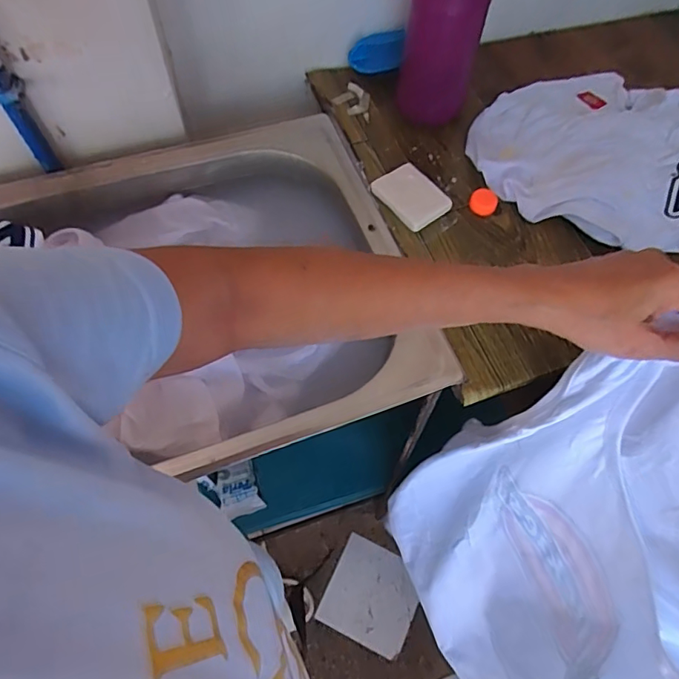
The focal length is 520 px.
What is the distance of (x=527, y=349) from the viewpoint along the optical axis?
0.519 m

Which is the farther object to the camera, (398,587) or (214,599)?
(398,587)

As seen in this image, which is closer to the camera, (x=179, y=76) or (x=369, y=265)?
(x=369, y=265)

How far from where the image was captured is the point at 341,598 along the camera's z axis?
1.156 m

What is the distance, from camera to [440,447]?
0.676 m

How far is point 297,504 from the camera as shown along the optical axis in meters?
0.974

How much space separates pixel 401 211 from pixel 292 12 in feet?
0.887

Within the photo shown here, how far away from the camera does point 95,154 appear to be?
0.621 m

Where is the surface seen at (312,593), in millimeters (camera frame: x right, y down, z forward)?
(-59, 565, 1160)

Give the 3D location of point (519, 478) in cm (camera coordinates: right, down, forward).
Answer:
(19.8, 15.2, 56.3)

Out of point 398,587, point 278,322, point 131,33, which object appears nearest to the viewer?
point 278,322

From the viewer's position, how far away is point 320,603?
1.153 metres

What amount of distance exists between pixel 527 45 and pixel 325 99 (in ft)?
1.092

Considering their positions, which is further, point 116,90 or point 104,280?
point 116,90

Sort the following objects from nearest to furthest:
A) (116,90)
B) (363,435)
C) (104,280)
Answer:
(104,280), (116,90), (363,435)

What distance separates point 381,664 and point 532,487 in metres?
0.778

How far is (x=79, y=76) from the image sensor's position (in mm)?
553

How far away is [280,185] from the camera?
664 millimetres

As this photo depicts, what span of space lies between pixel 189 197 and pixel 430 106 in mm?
324

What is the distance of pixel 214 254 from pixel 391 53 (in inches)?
19.95

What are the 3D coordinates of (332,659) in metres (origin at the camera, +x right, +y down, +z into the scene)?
(-0.014, 0.681, 1.110)

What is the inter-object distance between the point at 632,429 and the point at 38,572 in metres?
0.412

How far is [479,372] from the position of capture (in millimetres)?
524
